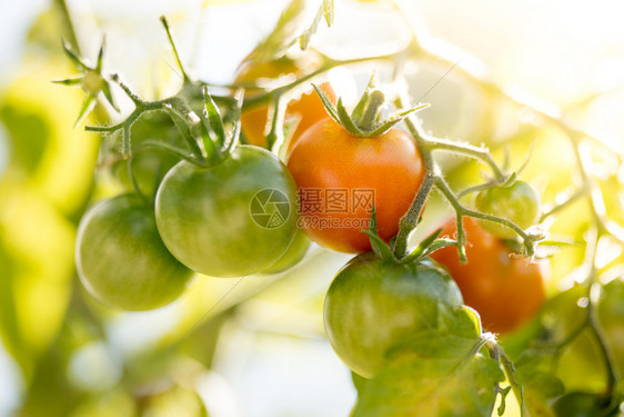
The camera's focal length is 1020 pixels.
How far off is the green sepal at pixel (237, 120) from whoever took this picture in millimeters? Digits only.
277
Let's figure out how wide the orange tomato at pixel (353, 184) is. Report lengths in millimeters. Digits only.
37
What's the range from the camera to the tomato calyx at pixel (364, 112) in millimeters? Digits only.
284
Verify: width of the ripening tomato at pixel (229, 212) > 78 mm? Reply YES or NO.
NO
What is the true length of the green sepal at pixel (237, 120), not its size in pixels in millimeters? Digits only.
18
